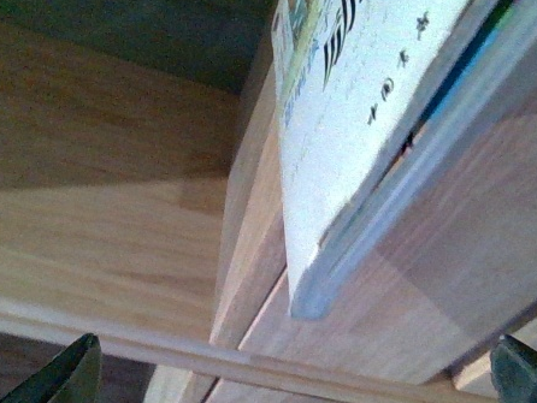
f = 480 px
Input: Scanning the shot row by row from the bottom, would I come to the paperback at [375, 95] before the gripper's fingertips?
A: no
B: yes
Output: A
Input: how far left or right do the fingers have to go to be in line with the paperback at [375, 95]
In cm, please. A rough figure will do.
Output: Right 2 centimetres
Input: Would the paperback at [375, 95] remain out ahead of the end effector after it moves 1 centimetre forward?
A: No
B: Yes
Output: B
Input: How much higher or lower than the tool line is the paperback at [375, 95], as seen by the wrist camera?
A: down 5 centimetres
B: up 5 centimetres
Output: B
